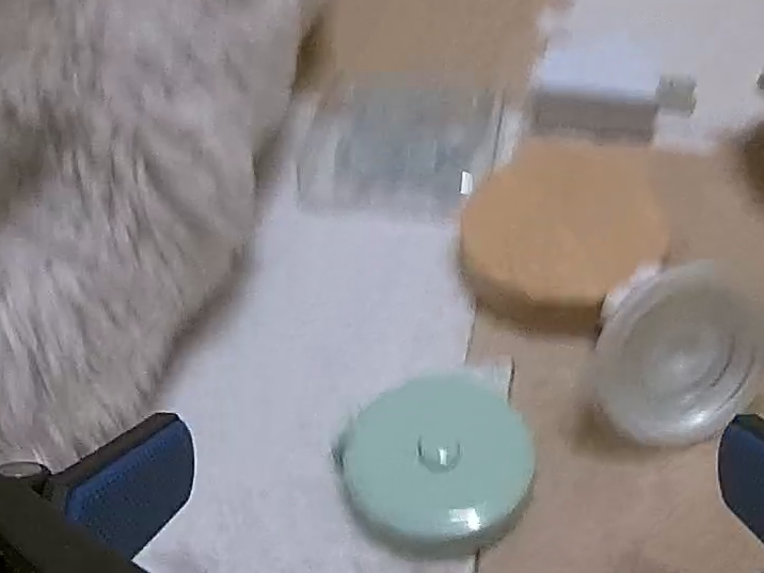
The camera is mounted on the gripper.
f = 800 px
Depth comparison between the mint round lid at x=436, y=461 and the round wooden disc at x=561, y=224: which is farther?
round wooden disc
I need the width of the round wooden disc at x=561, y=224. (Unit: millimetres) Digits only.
67
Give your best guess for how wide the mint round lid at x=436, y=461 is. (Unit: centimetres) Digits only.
4.9
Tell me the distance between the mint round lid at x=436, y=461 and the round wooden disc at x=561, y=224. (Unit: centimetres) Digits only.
9.0
